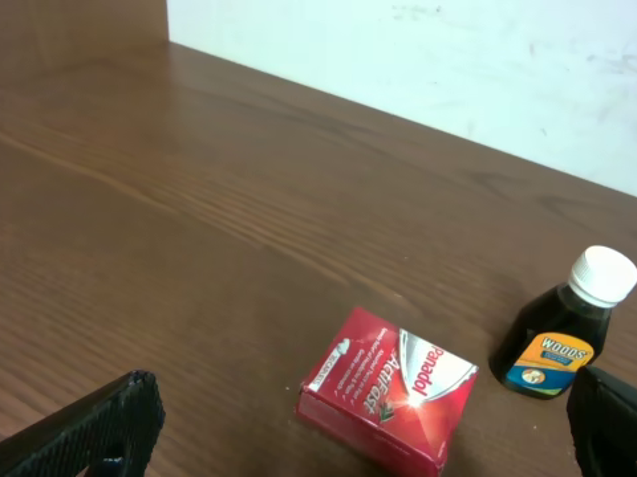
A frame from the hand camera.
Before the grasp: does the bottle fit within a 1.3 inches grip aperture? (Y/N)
N
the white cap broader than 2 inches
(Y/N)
N
